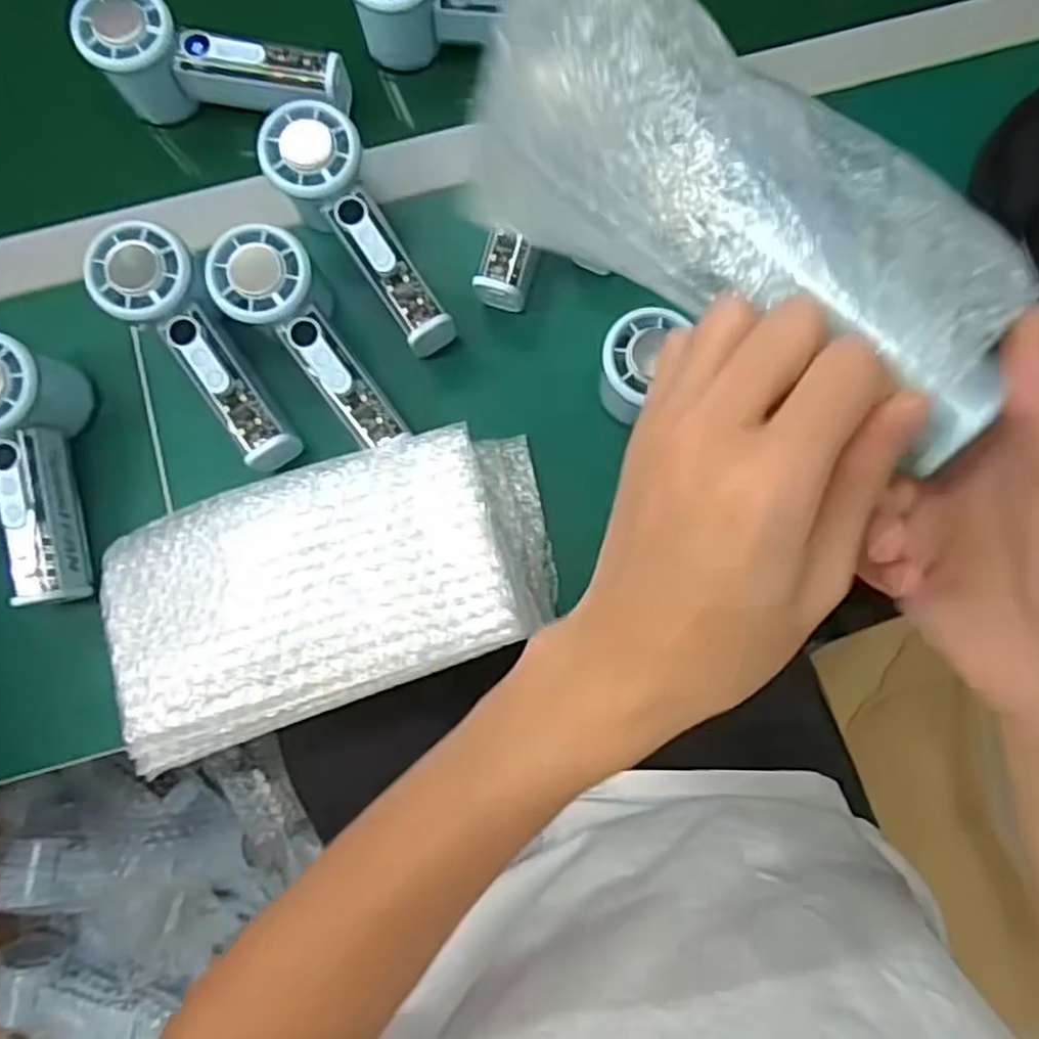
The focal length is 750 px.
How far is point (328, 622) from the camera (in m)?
0.40
